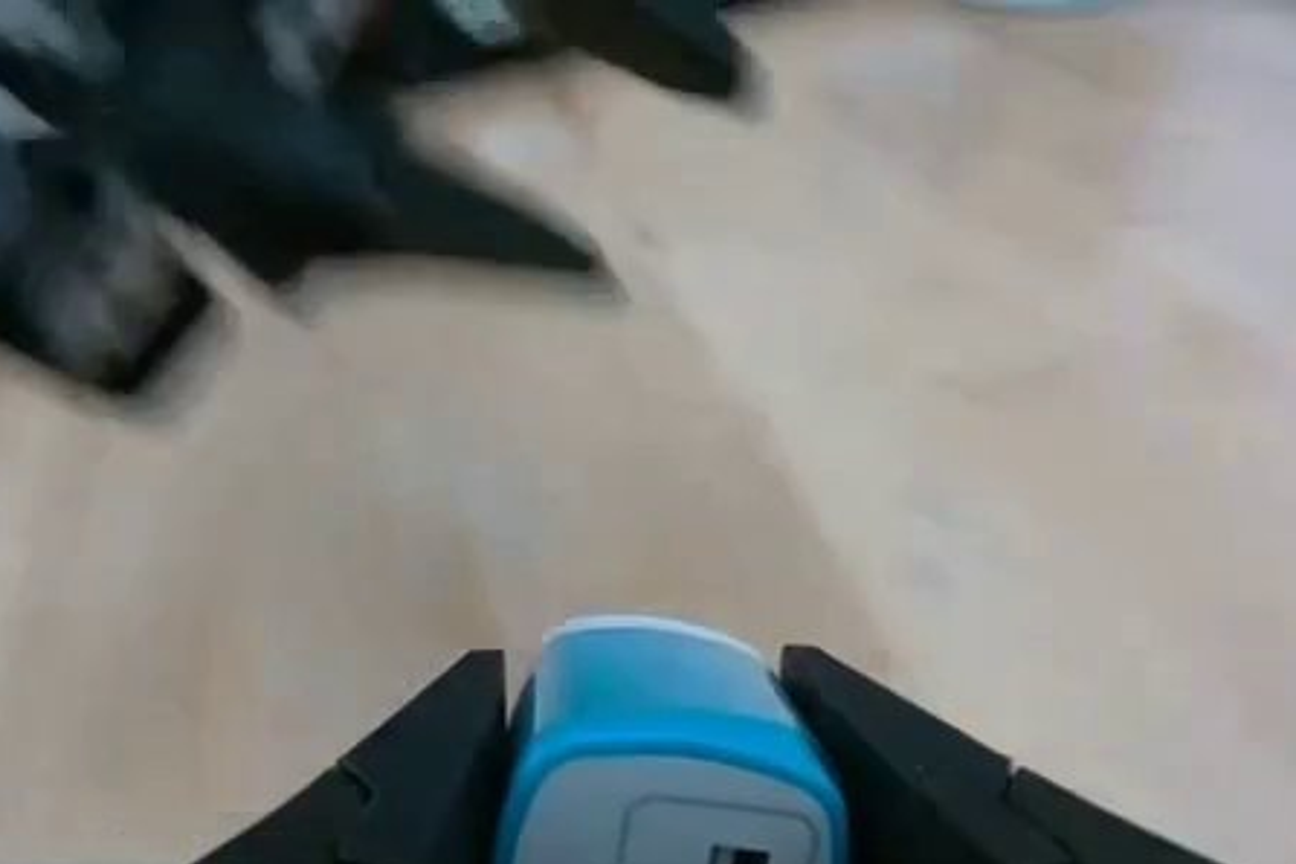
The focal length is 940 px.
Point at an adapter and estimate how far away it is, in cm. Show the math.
Pixel: (674, 836)
Edges: (499, 822), (847, 841)
Apparent size = √((847 − 499)² + (841 − 822)²) = 349 px
Physical size ≈ 2.8 cm
Depth = focal length × physical size / apparent size = 940 × 2.8 / 349 = 7.5 cm
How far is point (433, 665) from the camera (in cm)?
20.8
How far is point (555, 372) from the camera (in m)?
0.283
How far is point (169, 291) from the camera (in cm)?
18.2
